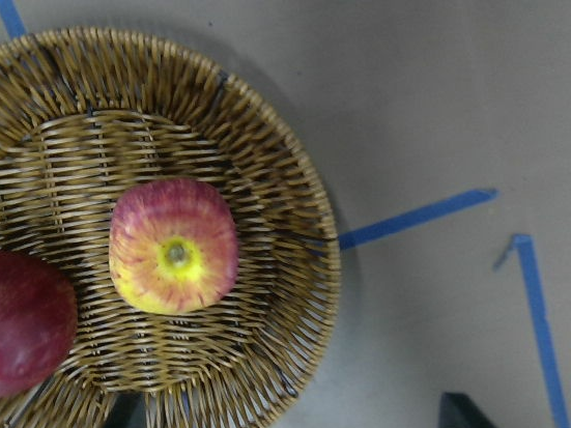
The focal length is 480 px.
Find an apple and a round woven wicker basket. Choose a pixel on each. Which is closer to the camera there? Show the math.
Apple: pixel (173, 253), depth ~ 24.1 cm
Round woven wicker basket: pixel (28, 142), depth ~ 27.9 cm
Comparison: 24.1 < 27.9
Answer: apple
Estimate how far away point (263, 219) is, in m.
0.293
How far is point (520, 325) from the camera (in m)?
0.323
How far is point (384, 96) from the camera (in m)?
0.278
